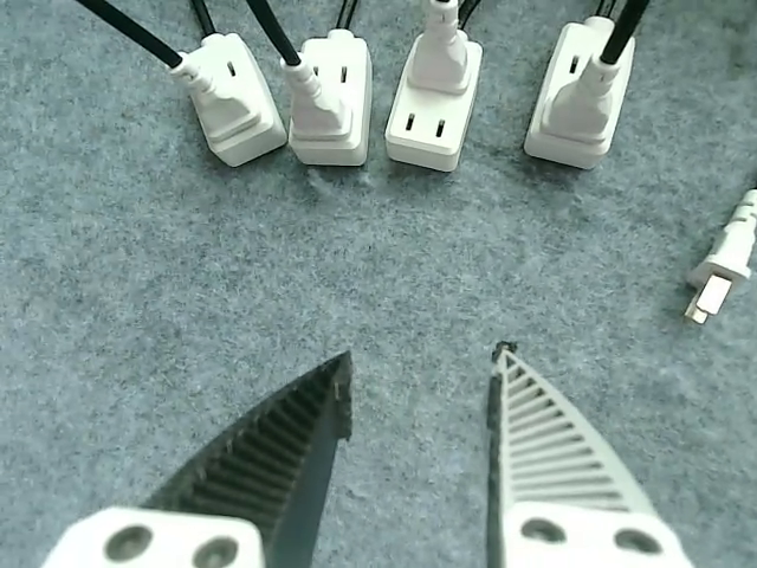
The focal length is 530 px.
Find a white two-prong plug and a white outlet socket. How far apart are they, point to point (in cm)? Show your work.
White two-prong plug: pixel (240, 121), depth: about 21.0 cm
White outlet socket: pixel (427, 129), depth: about 20.3 cm
Difference in the image plane: about 7.3 cm
Depth difference = 21.0 - 20.3 = 0.7 cm
Distance = sqrt(difference in the image plane^2 + depth difference^2) = sqrt(7.3^2 + 0.7^2) = 7.3 cm
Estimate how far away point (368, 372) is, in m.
0.217
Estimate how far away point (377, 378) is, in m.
0.216
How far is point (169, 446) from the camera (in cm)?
22.6
